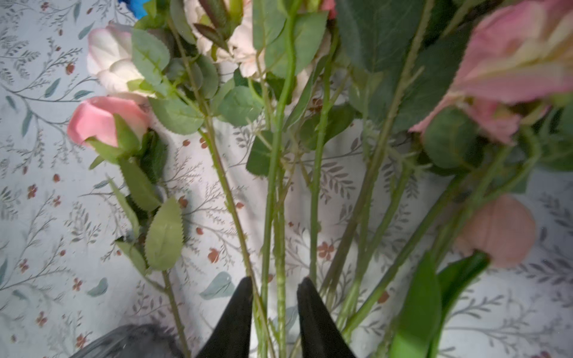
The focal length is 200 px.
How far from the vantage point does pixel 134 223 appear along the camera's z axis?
0.170m

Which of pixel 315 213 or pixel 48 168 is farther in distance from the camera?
pixel 48 168

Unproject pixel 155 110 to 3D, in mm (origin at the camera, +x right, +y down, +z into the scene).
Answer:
(-108, -53, 180)

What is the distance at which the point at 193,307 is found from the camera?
0.175 m

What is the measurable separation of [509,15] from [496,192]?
0.078 metres

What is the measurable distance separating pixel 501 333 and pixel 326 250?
4.49 inches

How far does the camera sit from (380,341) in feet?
0.458

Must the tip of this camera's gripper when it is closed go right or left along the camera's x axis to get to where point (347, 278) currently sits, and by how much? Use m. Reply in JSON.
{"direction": "right", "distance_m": 0.054}

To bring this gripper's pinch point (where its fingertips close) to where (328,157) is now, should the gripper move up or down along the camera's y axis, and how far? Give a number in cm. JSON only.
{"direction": "up", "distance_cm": 6.4}

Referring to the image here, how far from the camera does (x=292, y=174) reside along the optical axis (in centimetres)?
16.0

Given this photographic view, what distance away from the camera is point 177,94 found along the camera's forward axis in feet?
0.546

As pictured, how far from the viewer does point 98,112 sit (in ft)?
0.568

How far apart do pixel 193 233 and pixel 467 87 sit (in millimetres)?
209

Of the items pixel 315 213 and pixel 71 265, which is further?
pixel 71 265

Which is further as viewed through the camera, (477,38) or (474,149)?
(474,149)

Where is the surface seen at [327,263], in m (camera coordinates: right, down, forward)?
(0.040, 0.065, 0.155)

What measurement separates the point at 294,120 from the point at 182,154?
131 millimetres

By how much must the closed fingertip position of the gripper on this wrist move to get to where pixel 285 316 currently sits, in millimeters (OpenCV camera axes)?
(8, 53, 62)

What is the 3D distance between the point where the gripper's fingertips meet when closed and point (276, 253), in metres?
0.055

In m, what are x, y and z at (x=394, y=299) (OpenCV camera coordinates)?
(0.084, 0.083, 0.142)

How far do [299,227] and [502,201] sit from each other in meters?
0.124

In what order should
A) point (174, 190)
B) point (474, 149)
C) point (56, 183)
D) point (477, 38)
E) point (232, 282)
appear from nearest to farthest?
point (477, 38) → point (474, 149) → point (232, 282) → point (174, 190) → point (56, 183)

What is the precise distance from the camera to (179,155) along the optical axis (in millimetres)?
202

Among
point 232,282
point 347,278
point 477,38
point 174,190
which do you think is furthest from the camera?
point 174,190

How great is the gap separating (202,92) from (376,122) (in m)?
0.149

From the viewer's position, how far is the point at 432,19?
10.7 cm

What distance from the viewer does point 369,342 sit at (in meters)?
0.141
